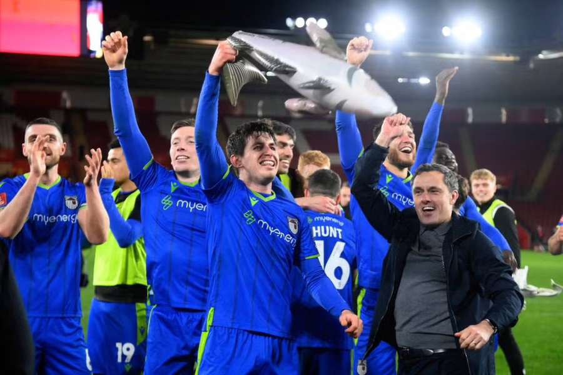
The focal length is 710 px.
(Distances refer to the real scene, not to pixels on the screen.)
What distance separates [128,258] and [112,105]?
1785 mm

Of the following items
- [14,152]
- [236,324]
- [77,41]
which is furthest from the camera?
[14,152]

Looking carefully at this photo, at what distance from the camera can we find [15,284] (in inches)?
79.4

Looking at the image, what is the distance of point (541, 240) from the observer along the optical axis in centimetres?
2538

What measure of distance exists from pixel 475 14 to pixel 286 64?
77.0ft

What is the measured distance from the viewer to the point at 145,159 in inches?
167

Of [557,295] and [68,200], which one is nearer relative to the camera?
[68,200]

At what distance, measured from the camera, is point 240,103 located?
27.6m

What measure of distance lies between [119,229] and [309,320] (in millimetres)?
1438

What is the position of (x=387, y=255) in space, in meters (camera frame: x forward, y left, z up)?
(4.00, -0.60, -0.38)

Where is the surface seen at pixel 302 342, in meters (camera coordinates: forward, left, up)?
(4.12, -0.12, -0.90)

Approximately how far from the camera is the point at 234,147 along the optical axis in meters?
3.56

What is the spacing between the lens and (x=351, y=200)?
5.19m

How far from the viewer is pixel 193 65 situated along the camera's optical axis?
24.4 metres

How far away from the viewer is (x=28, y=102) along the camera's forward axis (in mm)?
26203

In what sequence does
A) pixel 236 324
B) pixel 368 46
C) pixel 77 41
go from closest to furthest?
pixel 236 324 < pixel 368 46 < pixel 77 41

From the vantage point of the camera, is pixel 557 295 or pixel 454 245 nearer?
pixel 454 245

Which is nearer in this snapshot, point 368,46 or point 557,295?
point 368,46

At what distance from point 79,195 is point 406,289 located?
2.03m

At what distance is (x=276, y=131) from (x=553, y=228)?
78.4ft

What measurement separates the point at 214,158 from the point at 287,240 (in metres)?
0.53

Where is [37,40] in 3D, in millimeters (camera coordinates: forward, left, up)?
(21562, 7371, 4457)

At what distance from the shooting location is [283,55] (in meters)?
3.01
